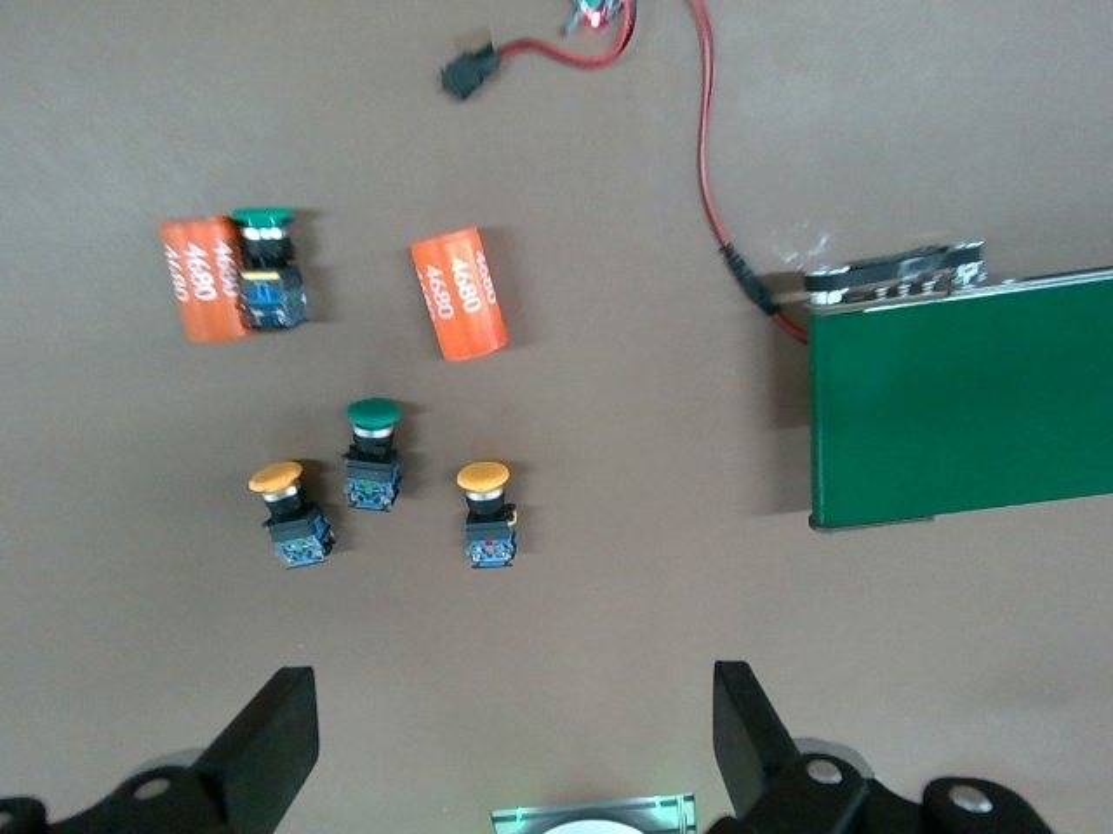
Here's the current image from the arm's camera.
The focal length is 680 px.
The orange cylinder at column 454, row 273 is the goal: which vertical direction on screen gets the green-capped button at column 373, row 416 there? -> up
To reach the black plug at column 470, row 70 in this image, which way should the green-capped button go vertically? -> up
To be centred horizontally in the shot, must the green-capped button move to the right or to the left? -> right
